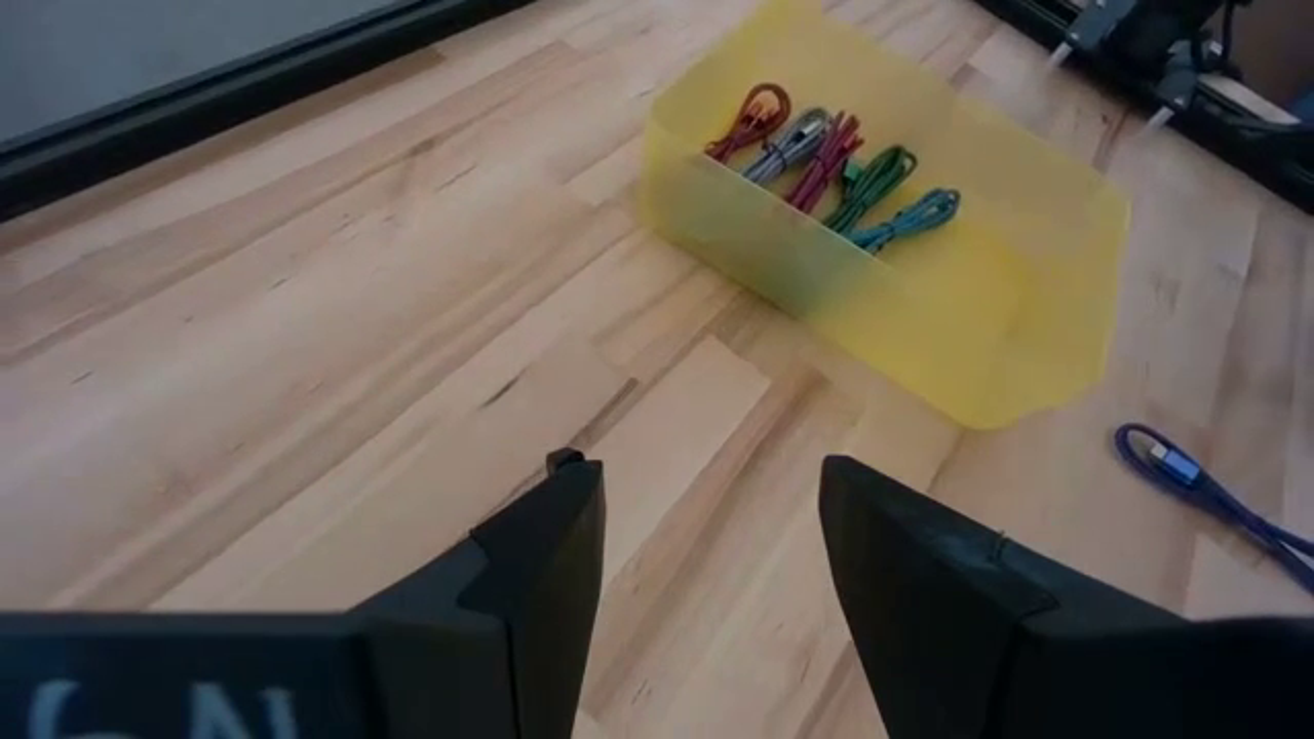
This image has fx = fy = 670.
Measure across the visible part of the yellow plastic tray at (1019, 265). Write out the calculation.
Real size ≈ 25.6 cm
Edges: (679, 78), (1106, 346)
Apparent size = √((1106 − 679)² + (346 − 78)²) = 504 px
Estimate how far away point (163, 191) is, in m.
0.313
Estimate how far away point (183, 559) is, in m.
0.240
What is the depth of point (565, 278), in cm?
34.8
